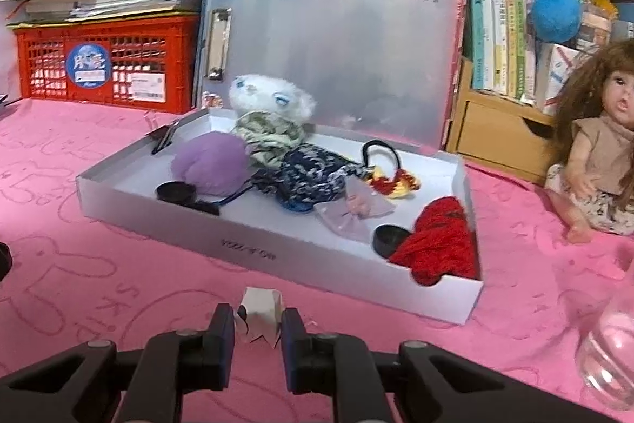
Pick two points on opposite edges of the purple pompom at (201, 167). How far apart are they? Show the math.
Actual span: about 7.3 cm
Edge pixels: (171, 173), (249, 158)
Apparent span = sqrt((249 - 171)^2 + (173 - 158)^2) = 79 px
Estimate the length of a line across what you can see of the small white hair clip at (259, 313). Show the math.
Actual span: about 2.1 cm
Edge pixels: (256, 340), (262, 288)
Apparent span = sqrt((262 - 256)^2 + (340 - 288)^2) = 52 px
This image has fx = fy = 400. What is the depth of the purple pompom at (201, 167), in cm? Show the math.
Depth = focal length * actual span / apparent span = 400 * 7.3 / 79 = 37.0 cm
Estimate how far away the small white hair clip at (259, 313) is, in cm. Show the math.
Depth = focal length * actual span / apparent span = 400 * 2.1 / 52 = 16.2 cm
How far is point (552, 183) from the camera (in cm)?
35.8
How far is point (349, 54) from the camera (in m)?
0.47
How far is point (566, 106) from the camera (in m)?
0.37
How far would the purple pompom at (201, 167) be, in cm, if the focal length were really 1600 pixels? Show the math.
Depth = focal length * actual span / apparent span = 1600 * 7.3 / 79 = 147.8 cm
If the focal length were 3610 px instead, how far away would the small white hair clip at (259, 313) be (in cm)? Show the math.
Depth = focal length * actual span / apparent span = 3610 * 2.1 / 52 = 145.8 cm
